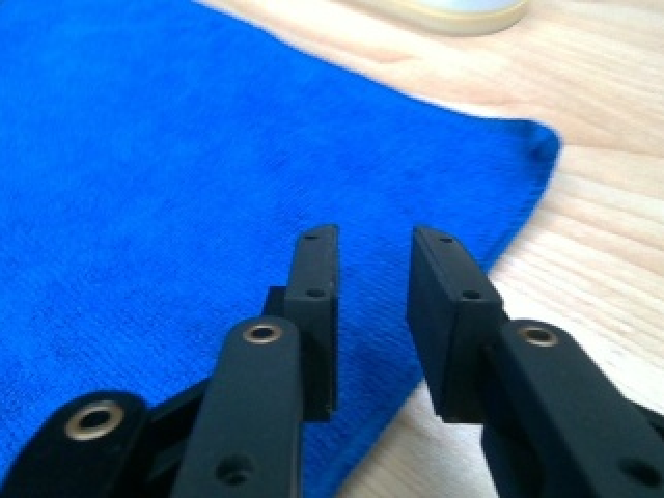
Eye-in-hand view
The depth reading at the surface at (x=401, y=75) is 0.20 m.
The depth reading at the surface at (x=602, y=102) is 0.18 m.
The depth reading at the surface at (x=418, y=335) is 0.09 m.
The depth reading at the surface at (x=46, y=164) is 0.18 m.
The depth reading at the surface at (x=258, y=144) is 0.18 m.
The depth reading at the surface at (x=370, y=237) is 0.15 m.
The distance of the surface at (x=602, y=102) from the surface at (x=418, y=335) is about 0.15 m.
